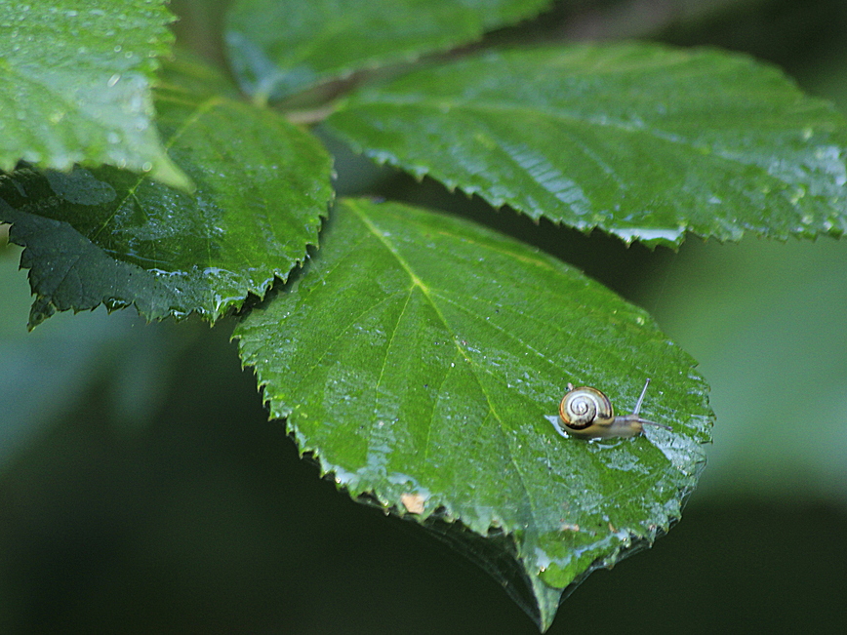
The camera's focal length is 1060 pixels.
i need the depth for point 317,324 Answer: 15.2 cm.
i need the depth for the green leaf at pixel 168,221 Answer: 14.8 cm.
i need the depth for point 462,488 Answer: 13.9 cm.
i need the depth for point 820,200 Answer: 17.2 cm.
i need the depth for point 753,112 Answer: 18.5 cm.
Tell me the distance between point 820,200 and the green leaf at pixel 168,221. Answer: 10.5 cm.
